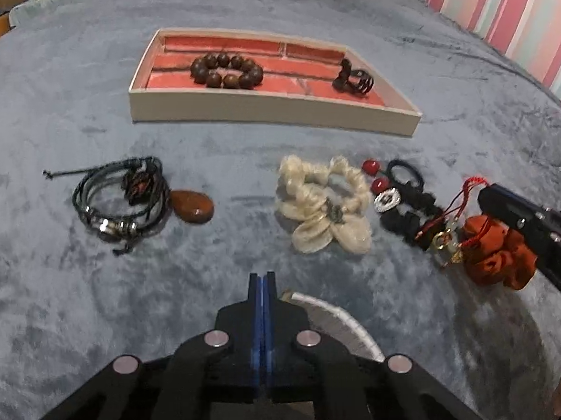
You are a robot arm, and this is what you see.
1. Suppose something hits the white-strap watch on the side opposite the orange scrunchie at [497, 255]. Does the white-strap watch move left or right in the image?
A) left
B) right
B)
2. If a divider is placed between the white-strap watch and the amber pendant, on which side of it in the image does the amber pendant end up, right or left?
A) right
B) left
B)
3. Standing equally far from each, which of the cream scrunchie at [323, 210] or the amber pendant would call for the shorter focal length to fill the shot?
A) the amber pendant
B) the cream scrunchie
B)
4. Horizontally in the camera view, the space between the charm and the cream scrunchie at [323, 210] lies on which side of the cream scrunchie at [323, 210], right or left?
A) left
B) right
B)
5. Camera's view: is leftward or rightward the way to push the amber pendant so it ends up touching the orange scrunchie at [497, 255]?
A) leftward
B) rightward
B)
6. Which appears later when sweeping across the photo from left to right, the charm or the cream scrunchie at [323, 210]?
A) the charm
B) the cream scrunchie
A)
